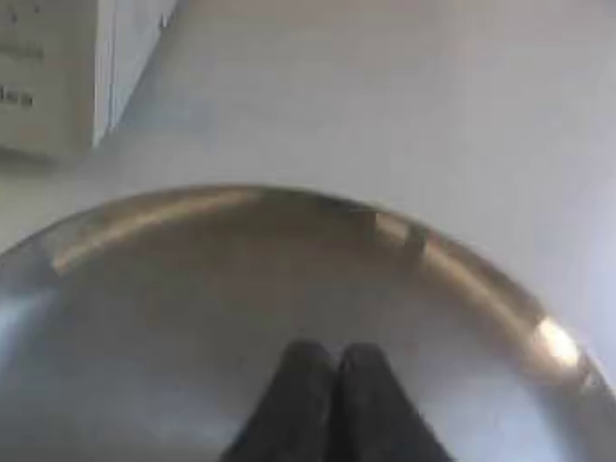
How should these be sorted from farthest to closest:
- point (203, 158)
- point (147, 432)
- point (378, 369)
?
point (203, 158), point (147, 432), point (378, 369)

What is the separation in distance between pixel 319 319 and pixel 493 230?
0.414 feet

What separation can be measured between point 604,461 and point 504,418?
3.8cm

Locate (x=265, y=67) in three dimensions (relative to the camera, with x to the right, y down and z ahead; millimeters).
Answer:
(-26, -102, 542)

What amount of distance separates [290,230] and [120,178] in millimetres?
94

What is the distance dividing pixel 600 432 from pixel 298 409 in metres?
0.259

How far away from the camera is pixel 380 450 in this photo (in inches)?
3.53

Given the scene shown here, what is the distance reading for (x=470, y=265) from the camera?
0.387 m

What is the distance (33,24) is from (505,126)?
292 mm

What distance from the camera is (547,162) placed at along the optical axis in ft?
1.664

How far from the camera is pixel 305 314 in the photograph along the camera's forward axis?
363mm

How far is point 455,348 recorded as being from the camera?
1.186 ft

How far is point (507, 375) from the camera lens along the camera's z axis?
0.351 m

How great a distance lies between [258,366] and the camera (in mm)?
338

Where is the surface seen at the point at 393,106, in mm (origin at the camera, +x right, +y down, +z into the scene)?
(52, -76, 530)

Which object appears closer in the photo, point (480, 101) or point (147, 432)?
point (147, 432)

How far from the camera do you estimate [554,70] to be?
0.611m

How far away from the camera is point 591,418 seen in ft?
1.087

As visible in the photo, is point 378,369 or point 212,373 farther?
point 212,373

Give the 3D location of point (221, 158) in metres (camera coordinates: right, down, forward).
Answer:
(-0.045, -0.037, 0.453)

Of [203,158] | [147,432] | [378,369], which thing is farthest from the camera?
[203,158]

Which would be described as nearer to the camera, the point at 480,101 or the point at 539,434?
the point at 539,434

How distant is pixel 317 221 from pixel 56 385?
131mm
